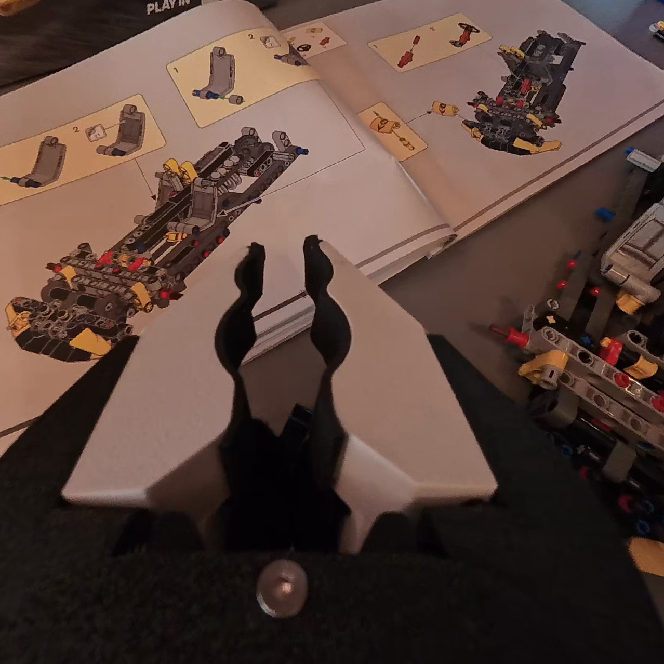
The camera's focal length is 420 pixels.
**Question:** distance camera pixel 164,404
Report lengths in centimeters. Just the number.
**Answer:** 7.7

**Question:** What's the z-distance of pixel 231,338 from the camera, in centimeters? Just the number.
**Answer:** 9.8

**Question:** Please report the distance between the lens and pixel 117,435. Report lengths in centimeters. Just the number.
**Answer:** 7.1

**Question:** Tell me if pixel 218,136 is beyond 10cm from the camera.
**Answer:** Yes.

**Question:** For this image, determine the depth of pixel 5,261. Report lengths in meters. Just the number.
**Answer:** 0.176

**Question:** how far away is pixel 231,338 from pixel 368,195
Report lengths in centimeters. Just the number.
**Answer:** 14.3

